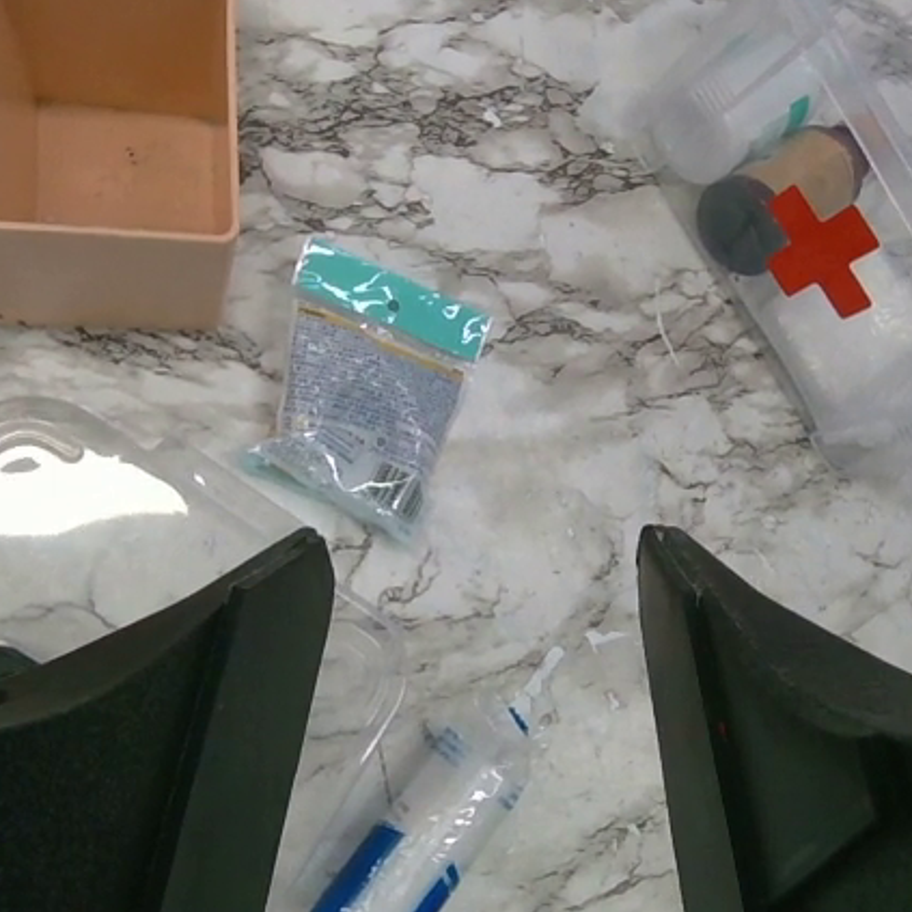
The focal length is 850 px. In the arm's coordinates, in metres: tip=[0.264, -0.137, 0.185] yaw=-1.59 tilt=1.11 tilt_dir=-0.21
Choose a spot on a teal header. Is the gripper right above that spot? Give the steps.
Teal header: pixel (335, 279)
Spot straight below the gripper: (332, 581)
Gap right in the image ≈ -0.006 m
Gap up in the image ≈ 0.108 m
Image right, in the arm's axes = (cos(yaw), sin(yaw)) = (cos(-1.59), sin(-1.59)) = (-0.019, -1.000)
Image up, in the arm's axes = (-sin(yaw), cos(yaw)) = (1.000, -0.019)
Move = gap right × image right + gap up × image up = -0.006 × (-0.019, -1.000) + 0.108 × (1.000, -0.019) = (0.108, 0.004) m
Goal = tip + move = (0.264, -0.137) + (0.108, 0.004) = (0.372, -0.133) m
Length of the move = √(0.108² + 0.004²) = 0.108 m
Lined up (within 0.02 m)? 0.108 ≥ 0.02, so no
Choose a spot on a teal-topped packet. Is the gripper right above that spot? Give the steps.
Teal-topped packet: pixel (382, 352)
Spot straight below the gripper: (332, 581)
Gap right in the image ≈ 0.012 m
Gap up in the image ≈ 0.082 m
Image right, in the arm's axes = (cos(yaw), sin(yaw)) = (cos(-1.59), sin(-1.59)) = (-0.019, -1.000)
Image up, in the arm's axes = (-sin(yaw), cos(yaw)) = (1.000, -0.019)
Move = gap right × image right + gap up × image up = 0.012 × (-0.019, -1.000) + 0.082 × (1.000, -0.019) = (0.082, -0.014) m
Goal = tip + move = (0.264, -0.137) + (0.082, -0.014) = (0.346, -0.151) m
Length of the move = √(0.082² + (-0.014)²) = 0.083 m
Lined up (within 0.02 m)? 0.083 ≥ 0.02, so no
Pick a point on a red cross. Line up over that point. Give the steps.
Red cross: pixel (820, 255)
Spot straight below the gripper: (332, 581)
Gap right in the image ≈ 0.175 m
Gap up in the image ≈ 0.124 m
Image right, in the arm's axes = (cos(yaw), sin(yaw)) = (cos(-1.59), sin(-1.59)) = (-0.019, -1.000)
Image up, in the arm's axes = (-sin(yaw), cos(yaw)) = (1.000, -0.019)
Move = gap right × image right + gap up × image up = 0.175 × (-0.019, -1.000) + 0.124 × (1.000, -0.019) = (0.121, -0.177) m
Goal = tip + move = (0.264, -0.137) + (0.121, -0.177) = (0.385, -0.314) m
Length of the move = √(0.121² + (-0.177)²) = 0.214 m
Already lined up (within 0.02 m)? 0.214 ≥ 0.02, so no
